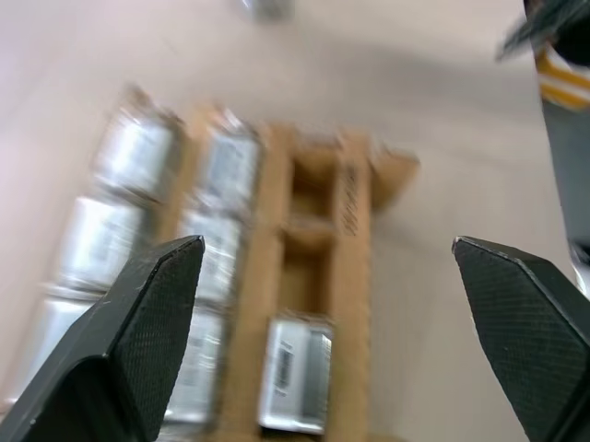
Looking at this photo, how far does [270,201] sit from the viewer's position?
7.57 inches

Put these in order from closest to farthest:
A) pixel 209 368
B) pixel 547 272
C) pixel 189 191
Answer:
1. pixel 547 272
2. pixel 209 368
3. pixel 189 191

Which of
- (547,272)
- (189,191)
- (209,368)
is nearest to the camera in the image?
(547,272)

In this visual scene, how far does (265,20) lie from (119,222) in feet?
0.770

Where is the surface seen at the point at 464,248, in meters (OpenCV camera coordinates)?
(0.046, 0.006, 0.098)

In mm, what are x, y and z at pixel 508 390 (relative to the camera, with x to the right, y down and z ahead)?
(46, 36, 77)

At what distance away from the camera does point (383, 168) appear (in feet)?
0.680

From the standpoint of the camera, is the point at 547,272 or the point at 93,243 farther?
the point at 93,243

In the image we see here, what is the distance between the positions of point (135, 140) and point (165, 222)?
0.051m

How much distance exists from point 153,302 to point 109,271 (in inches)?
4.11

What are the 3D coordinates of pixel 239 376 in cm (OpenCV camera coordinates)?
(-2.3, 6.5, 15.4)

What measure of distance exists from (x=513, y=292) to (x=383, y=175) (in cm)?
14.0

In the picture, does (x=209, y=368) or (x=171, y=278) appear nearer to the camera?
(x=171, y=278)

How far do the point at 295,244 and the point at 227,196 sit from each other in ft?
0.146

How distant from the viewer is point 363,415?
0.503 ft

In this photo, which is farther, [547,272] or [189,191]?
[189,191]

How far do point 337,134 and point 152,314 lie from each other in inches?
6.79

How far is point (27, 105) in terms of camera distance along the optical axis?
0.244 metres

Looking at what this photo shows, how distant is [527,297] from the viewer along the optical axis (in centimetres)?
7.0

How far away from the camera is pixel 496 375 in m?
0.081

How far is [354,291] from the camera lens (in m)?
0.176

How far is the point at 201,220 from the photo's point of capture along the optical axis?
177 mm

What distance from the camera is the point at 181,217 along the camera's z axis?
18.1 cm
